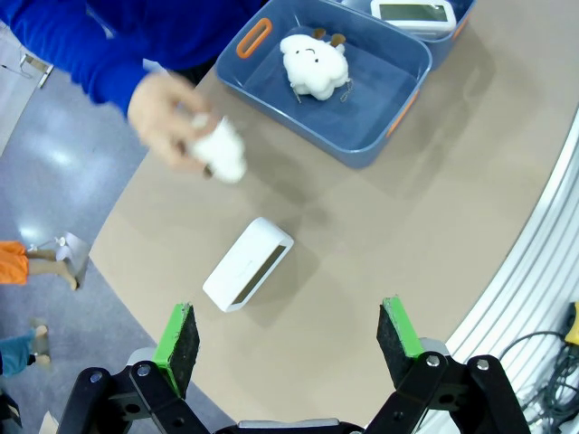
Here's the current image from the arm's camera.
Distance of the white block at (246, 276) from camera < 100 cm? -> yes
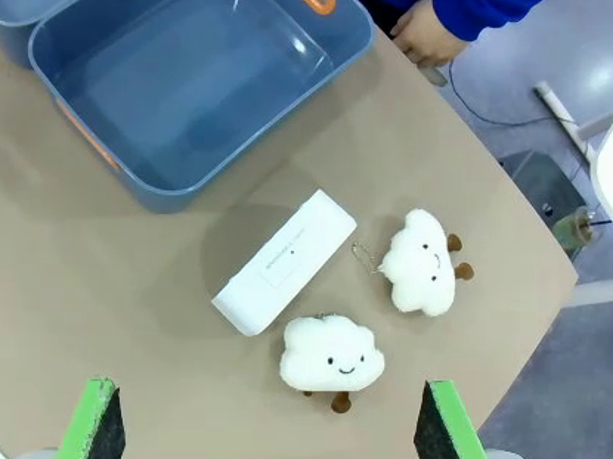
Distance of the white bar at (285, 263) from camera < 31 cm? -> no
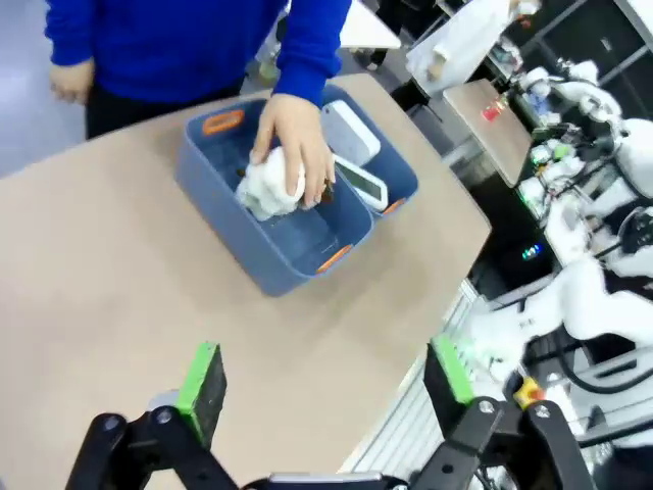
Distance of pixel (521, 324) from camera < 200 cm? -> yes
